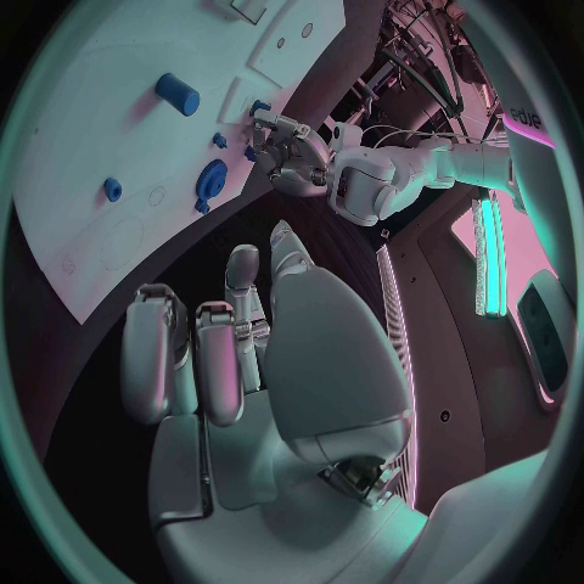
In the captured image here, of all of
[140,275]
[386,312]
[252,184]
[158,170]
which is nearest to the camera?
[158,170]

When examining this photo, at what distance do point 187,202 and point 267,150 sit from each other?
0.480 ft

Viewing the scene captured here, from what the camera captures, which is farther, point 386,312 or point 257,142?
point 386,312

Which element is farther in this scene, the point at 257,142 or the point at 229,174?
the point at 229,174

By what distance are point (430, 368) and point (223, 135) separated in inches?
72.80

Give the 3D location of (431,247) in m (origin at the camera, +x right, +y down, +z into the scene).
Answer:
(1.983, -0.490, 1.713)

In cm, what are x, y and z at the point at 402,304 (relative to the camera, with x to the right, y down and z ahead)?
(144.6, 12.9, 177.0)

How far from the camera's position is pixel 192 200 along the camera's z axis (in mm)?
228

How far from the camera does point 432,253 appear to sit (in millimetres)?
1656

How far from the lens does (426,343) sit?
4.145ft

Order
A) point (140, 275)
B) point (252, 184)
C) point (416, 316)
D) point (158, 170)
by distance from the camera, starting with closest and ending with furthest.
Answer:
point (158, 170), point (140, 275), point (252, 184), point (416, 316)

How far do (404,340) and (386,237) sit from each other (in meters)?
1.768

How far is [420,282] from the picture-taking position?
5.440 ft

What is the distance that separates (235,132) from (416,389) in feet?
5.965

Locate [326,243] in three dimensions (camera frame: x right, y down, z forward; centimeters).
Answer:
(37.5, -36.7, 151.4)

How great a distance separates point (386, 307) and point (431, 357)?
0.881 meters

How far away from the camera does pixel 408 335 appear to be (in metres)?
1.505

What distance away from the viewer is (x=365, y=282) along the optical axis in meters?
1.852

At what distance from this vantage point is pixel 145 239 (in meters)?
0.172

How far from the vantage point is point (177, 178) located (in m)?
0.163

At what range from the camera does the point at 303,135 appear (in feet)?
0.606

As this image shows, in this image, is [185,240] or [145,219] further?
[185,240]

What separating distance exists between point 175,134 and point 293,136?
151mm
